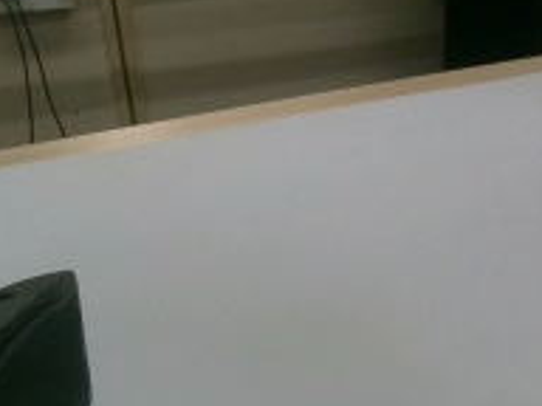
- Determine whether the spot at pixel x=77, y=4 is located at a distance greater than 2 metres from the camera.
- no
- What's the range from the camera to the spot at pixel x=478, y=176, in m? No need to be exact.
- I'd say 0.36 metres.
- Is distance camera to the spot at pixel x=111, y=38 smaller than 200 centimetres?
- yes
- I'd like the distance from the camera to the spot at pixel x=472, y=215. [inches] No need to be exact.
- Approximately 13 inches.
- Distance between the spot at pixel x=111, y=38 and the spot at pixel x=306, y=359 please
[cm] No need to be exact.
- That's roughly 135 centimetres.
